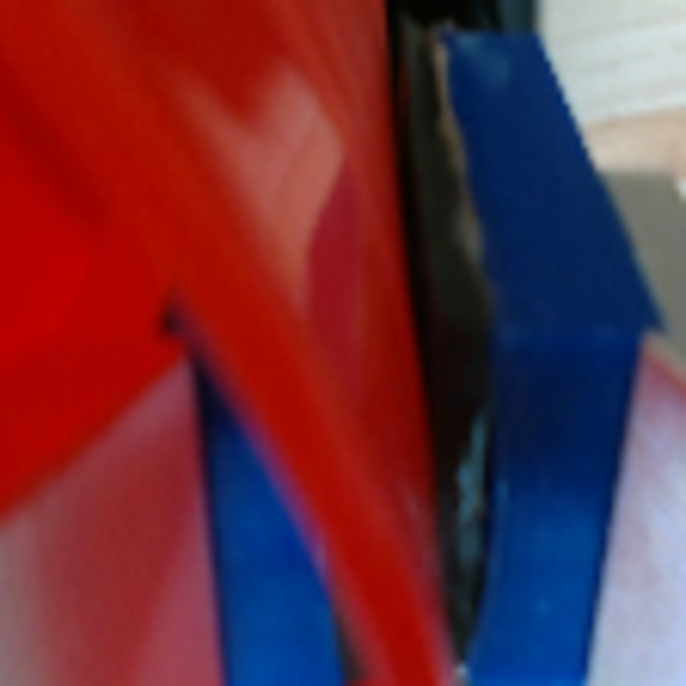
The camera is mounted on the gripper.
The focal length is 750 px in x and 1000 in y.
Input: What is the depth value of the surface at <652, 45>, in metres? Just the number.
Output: 0.401
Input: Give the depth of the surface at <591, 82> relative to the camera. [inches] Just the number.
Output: 16.5
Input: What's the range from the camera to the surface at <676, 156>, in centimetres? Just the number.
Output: 42.1
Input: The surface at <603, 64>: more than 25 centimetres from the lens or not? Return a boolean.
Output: true
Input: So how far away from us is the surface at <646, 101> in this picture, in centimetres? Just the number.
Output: 41.1
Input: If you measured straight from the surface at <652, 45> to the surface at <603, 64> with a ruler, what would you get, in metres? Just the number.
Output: 0.025
